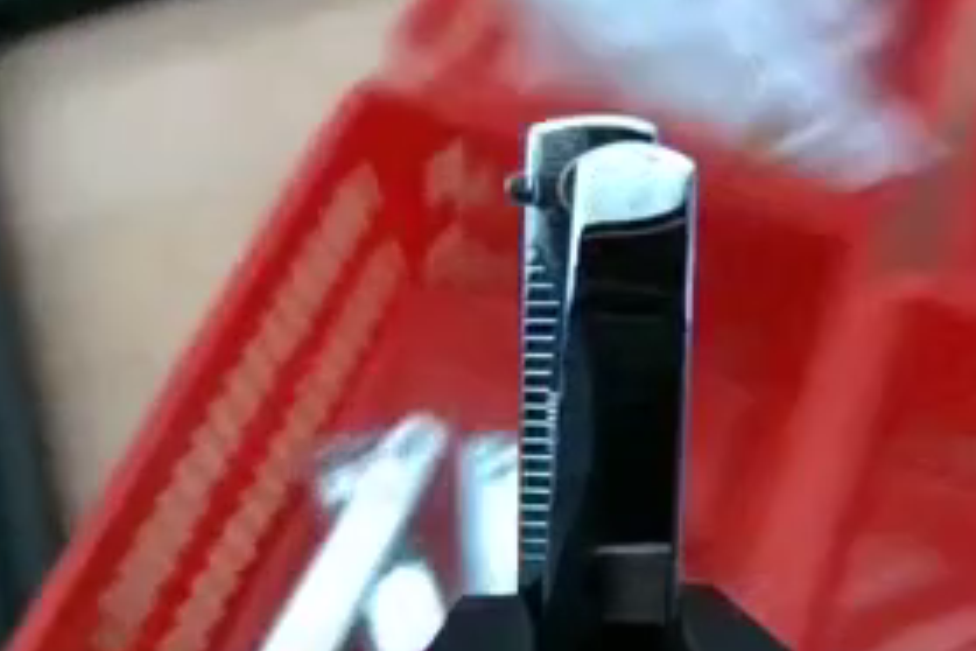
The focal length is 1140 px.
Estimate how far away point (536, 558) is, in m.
0.093
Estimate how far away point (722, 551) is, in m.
0.243
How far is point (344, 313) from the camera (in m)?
0.254
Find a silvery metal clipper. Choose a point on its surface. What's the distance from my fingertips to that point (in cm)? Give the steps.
Where the fingertips would meet: at (604, 626), depth ≈ 11.0 cm
Silvery metal clipper: at (603, 187), depth ≈ 8.5 cm
Ahead = object depth - fingertip depth = 8.5 - 11.0 = -2.5 cm
Right of the fingertips ≈ -0.2 cm
Down from the fingertips ≈ -3.7 cm
Total distance = √(ahead² + right² + down²) = √((-2.5)² + (-0.2)² + (-3.7)²) = 4.5 cm
